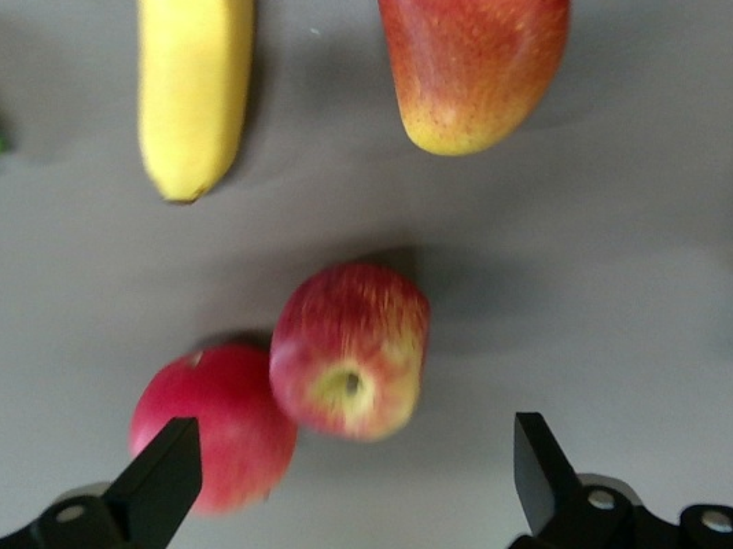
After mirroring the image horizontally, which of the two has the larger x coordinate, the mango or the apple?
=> the apple
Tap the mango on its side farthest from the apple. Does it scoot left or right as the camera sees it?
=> left
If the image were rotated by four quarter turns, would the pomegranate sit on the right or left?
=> left
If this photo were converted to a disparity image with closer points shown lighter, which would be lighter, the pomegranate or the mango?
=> the mango
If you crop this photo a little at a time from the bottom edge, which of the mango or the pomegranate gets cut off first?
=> the pomegranate
